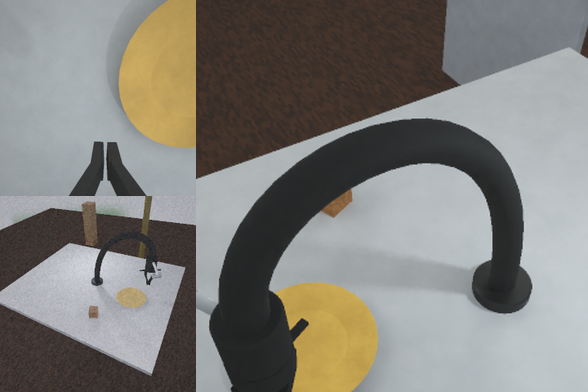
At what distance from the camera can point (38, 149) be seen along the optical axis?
260 millimetres

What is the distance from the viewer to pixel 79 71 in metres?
0.215

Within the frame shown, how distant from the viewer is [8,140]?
255mm

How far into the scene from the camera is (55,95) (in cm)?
22.7

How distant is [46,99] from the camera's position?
0.230m

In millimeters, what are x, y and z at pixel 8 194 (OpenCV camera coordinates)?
(-159, 171, 295)

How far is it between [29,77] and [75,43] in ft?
0.250

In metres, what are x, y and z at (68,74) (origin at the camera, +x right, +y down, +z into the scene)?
(-0.038, -0.030, 0.217)

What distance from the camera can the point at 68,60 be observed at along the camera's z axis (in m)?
0.210

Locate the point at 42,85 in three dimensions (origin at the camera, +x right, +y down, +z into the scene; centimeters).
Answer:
(-7.5, -1.7, 22.3)

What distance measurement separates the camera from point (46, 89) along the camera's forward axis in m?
0.224

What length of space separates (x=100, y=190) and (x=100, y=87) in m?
0.188

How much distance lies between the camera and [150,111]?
222mm

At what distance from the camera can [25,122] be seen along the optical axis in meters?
0.243
